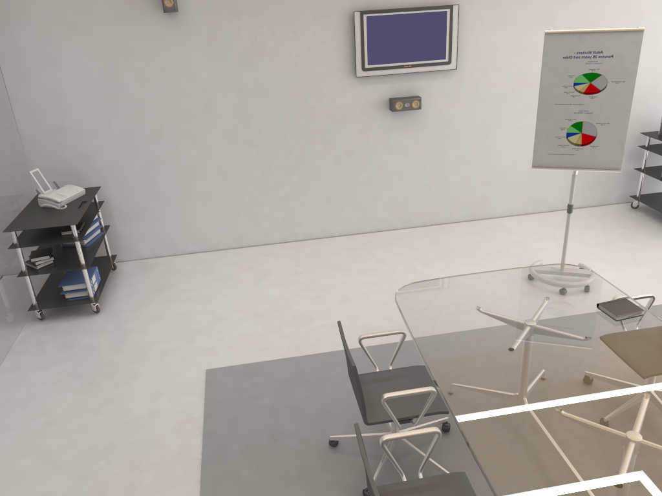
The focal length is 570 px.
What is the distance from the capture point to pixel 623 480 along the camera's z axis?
217 centimetres

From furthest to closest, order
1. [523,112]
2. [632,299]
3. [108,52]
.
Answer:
[523,112] → [108,52] → [632,299]

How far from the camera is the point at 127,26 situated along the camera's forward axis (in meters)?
5.04

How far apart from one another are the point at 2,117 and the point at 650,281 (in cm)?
576

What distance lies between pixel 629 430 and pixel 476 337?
2.85 ft

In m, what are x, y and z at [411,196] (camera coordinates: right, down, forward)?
(0.87, -0.56, 6.16)

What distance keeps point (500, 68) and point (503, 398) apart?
411 centimetres

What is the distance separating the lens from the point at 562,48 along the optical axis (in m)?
4.25

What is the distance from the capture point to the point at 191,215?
5844 mm

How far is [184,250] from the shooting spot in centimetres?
598

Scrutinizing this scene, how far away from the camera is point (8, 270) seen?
4.67 m

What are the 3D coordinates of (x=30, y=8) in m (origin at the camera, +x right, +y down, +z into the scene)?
(-2.55, -2.04, 4.87)

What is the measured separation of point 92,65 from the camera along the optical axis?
16.8 ft

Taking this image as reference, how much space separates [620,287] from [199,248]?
4.02 m

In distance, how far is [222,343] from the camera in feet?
14.6

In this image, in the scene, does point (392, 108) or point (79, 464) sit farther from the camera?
point (392, 108)

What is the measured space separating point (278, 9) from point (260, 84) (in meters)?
0.68

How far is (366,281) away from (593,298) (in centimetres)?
224

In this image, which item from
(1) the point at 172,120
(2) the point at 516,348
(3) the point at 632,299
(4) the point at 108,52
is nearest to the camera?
(2) the point at 516,348

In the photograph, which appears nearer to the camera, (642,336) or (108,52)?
(642,336)

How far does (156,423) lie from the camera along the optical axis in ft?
12.0

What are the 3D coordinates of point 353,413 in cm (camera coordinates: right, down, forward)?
(15, 105, 364)

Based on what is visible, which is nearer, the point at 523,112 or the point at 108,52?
the point at 108,52
